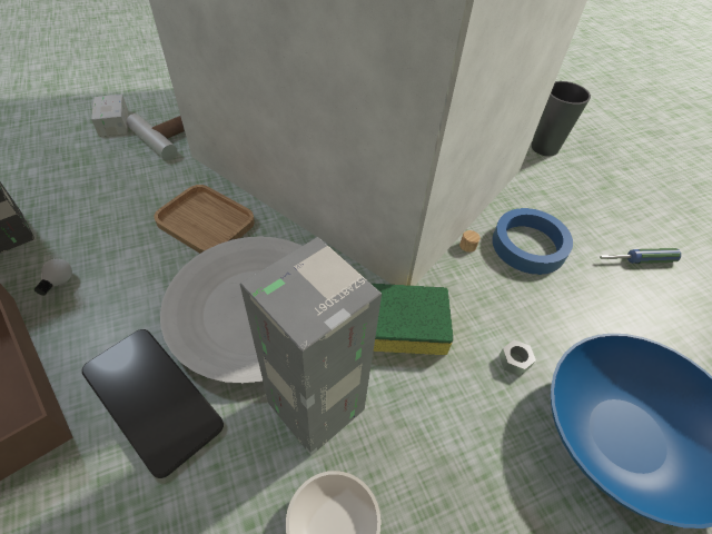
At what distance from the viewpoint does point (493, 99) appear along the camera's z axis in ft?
1.539

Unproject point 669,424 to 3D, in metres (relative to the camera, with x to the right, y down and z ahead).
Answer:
(0.328, 0.165, 0.491)

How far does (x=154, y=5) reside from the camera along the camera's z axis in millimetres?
562

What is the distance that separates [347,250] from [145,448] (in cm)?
32.0

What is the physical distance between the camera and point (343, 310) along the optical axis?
1.049 ft

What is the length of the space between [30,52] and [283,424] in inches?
36.38

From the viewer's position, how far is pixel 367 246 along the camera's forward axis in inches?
22.87

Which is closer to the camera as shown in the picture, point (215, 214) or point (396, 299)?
point (396, 299)

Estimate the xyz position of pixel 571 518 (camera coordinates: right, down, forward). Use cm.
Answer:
(19.9, 23.3, 43.3)

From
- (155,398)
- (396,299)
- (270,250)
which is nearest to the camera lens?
(155,398)

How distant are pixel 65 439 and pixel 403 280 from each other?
1.283 feet

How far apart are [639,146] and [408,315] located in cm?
58.2

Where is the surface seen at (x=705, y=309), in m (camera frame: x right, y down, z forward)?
(0.444, 0.054, 0.595)

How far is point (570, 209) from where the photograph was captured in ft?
2.307

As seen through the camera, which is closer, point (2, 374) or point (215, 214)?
point (2, 374)

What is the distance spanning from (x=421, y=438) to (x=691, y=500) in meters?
0.250

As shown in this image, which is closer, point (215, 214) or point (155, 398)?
point (155, 398)

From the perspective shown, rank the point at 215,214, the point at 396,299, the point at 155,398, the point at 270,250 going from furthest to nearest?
the point at 215,214 → the point at 270,250 → the point at 396,299 → the point at 155,398

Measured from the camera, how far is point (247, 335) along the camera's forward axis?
536 mm

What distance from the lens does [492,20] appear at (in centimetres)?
36.8

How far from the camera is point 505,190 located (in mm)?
724

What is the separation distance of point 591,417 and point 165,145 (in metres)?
0.675

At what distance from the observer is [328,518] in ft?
1.379
